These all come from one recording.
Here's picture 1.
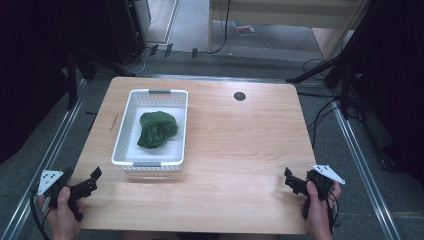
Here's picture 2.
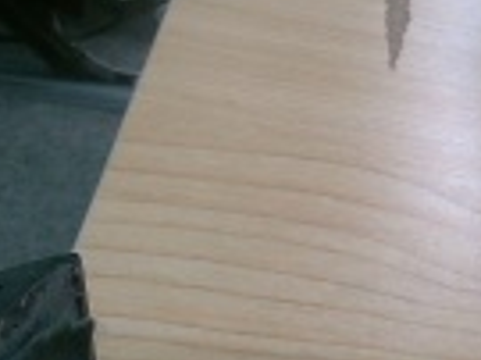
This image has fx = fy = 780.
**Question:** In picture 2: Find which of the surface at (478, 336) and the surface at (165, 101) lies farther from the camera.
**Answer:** surface at (165, 101)

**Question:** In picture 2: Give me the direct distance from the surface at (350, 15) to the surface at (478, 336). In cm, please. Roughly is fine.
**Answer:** 14

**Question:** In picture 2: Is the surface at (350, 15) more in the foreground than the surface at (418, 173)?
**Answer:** nope

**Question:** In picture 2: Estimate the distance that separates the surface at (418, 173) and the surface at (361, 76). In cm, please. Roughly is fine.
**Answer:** 5

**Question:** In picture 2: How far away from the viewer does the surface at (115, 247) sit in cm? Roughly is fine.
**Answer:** 17

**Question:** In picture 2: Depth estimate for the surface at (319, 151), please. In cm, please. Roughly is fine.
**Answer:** 20

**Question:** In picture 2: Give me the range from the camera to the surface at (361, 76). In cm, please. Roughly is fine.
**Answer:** 24

